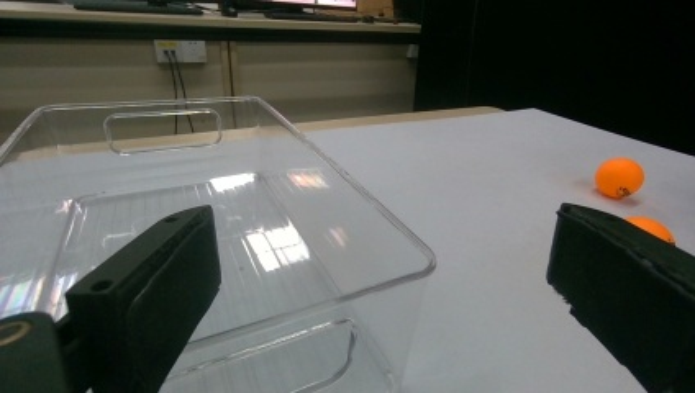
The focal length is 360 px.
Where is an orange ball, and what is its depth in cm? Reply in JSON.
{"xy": [618, 176], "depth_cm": 34.3}
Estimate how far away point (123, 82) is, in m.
1.279
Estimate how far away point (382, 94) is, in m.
1.798
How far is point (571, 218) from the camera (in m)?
0.075
